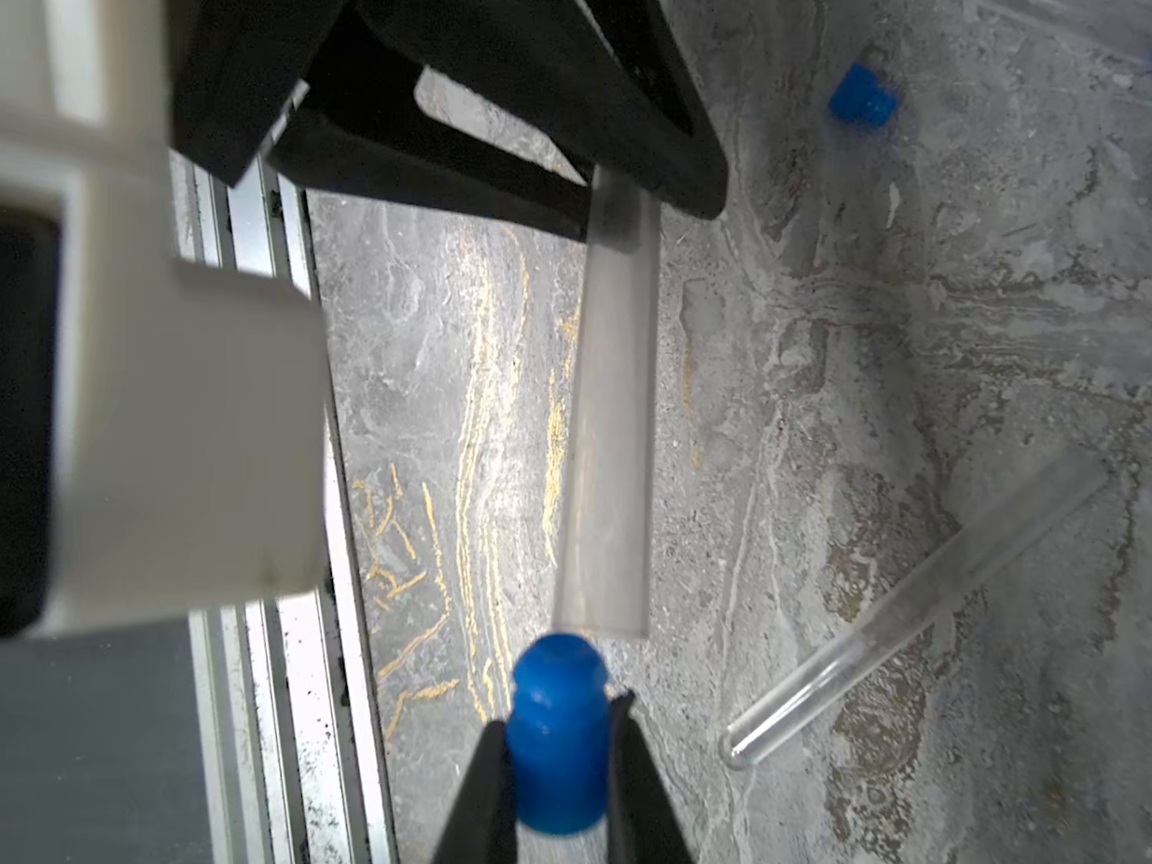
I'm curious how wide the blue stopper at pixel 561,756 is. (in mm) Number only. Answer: 14
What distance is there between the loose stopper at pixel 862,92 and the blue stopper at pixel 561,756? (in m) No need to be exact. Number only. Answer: 0.22
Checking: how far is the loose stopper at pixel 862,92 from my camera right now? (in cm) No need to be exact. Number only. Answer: 22
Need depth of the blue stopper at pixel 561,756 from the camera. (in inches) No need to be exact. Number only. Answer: 3
